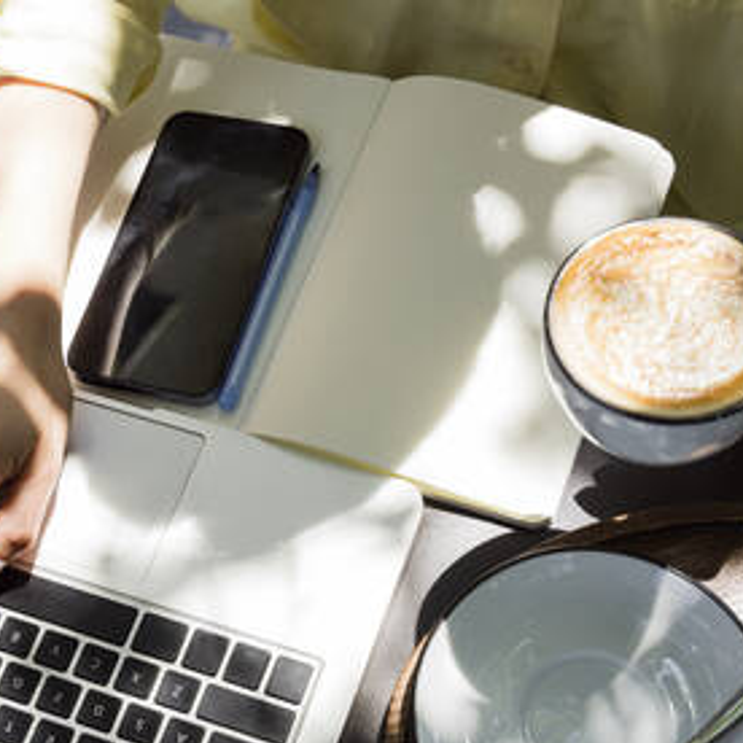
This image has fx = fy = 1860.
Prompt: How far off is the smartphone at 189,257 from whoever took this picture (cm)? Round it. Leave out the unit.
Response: 89

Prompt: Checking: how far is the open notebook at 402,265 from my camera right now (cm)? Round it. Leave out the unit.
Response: 88

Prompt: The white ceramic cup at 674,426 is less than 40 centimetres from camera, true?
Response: no

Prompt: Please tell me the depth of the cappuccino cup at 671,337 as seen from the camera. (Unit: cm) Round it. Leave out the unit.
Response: 76

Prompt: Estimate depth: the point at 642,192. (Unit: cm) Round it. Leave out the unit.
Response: 88

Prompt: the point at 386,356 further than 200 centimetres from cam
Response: no

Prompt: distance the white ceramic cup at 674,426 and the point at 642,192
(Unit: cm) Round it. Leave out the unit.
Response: 19

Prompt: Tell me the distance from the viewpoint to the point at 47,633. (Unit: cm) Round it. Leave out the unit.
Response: 83

